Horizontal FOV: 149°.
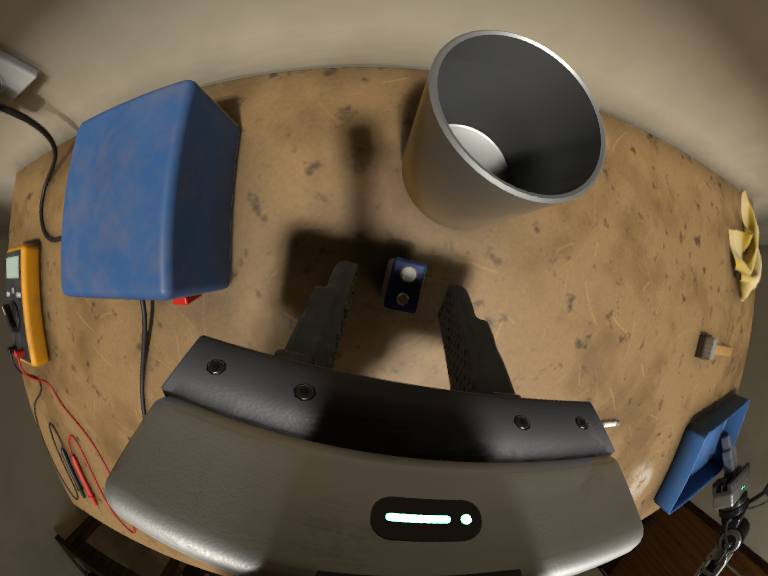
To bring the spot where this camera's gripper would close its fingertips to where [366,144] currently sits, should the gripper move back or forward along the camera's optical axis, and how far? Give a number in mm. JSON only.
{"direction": "forward", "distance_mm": 31}

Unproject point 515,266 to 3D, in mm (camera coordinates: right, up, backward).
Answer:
(93, 15, -195)

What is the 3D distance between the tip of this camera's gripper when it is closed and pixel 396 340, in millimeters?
54

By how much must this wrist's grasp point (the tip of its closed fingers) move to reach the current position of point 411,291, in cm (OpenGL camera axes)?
(0.6, -0.1, 0.5)

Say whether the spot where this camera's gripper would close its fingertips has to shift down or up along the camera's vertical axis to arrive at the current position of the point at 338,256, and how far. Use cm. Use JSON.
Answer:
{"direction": "up", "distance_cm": 2.1}

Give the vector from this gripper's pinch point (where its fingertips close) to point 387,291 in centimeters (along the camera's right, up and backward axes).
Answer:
(-0.6, -0.1, 0.5)

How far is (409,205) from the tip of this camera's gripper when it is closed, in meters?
0.07

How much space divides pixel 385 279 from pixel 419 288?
0.03m

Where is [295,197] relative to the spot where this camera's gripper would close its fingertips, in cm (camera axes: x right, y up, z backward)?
(-6.7, 6.1, -3.2)

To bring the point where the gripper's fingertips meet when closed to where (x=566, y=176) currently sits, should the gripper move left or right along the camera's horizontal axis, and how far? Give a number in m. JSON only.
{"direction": "right", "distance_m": 0.078}

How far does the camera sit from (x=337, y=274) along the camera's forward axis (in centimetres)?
13.1

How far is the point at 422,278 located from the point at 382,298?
0.086 feet

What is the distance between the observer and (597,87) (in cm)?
15.8

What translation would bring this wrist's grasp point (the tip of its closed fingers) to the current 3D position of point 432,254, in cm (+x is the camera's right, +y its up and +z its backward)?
(2.4, 2.3, -3.9)

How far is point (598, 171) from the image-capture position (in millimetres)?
90

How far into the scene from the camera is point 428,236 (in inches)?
7.50

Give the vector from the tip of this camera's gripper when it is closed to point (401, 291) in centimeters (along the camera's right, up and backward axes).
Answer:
(0.1, -0.1, 0.5)

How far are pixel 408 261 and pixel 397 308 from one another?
2.4 centimetres

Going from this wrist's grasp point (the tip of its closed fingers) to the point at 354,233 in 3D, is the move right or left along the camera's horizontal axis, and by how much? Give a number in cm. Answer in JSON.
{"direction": "left", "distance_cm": 2.7}

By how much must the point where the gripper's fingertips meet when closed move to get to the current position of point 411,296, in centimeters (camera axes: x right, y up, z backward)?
(0.6, -0.3, 0.5)
